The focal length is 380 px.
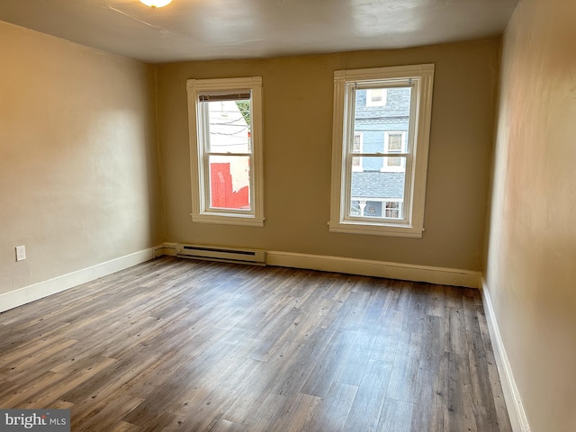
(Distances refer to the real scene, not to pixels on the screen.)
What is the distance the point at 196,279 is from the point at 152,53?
248 centimetres

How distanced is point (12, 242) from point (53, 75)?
1556mm

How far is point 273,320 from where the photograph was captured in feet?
10.0

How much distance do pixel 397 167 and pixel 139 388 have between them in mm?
3123

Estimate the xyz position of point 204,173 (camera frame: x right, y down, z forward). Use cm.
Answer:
(-107, -55, 482)

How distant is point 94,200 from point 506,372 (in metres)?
3.93

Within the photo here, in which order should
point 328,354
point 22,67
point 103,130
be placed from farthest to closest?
point 103,130
point 22,67
point 328,354

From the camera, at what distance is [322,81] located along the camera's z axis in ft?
13.3

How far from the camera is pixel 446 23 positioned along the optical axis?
3.04 metres

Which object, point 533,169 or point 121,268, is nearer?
point 533,169

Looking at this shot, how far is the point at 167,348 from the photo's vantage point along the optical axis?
260 centimetres

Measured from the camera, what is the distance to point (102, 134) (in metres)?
4.03

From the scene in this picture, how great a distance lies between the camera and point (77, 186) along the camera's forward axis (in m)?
3.80

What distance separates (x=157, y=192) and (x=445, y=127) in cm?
350

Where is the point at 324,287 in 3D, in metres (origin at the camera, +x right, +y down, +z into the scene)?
(0.37, 0.73, 3.84)

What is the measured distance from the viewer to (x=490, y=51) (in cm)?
347

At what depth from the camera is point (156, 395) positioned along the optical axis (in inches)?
82.3

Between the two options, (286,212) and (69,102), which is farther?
(286,212)

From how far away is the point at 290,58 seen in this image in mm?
4152

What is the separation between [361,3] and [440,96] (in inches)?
59.1

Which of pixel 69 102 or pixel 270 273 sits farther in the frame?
pixel 270 273

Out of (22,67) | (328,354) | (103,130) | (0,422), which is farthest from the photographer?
(103,130)

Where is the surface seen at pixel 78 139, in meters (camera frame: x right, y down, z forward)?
(-2.09, -0.76, 3.77)
